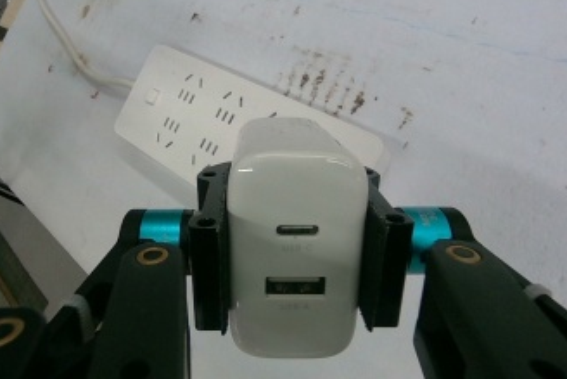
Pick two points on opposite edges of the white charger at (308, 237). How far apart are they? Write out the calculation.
Actual size ≈ 2.9 cm
Edge pixels: (230, 237), (362, 237)
Size in the image = 362 − 230 = 132 px
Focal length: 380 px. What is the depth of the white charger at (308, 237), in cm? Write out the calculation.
Depth = focal length × actual size ÷ size in the image = 380 × 2.9 ÷ 132 = 8.3 cm
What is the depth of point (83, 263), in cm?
35.3
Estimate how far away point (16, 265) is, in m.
1.682
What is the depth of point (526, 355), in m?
0.048
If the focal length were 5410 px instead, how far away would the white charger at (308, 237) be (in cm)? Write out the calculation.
Depth = focal length × actual size ÷ size in the image = 5410 × 2.9 ÷ 132 = 118.9 cm
